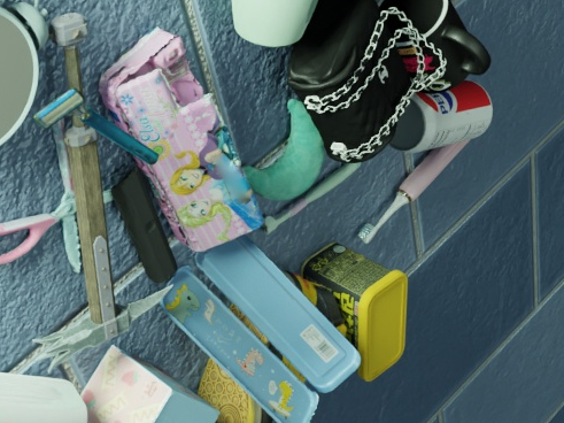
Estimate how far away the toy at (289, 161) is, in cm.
109.1
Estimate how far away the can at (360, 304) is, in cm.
121.9
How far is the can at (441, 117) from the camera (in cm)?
120.6
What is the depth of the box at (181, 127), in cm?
96.0
